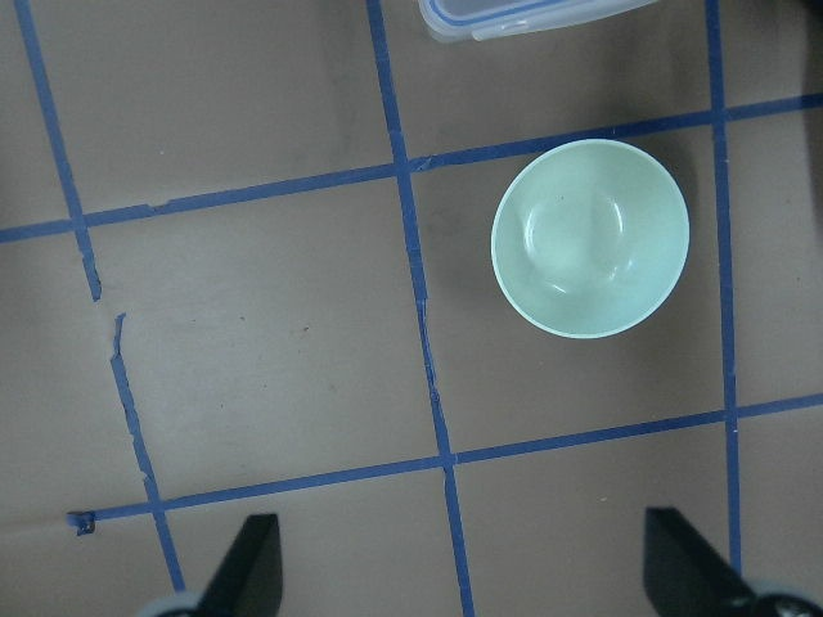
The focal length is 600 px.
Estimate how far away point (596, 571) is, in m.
0.526
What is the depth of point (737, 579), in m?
0.112
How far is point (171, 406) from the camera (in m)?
0.483
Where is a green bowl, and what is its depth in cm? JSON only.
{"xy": [589, 232], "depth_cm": 45.5}
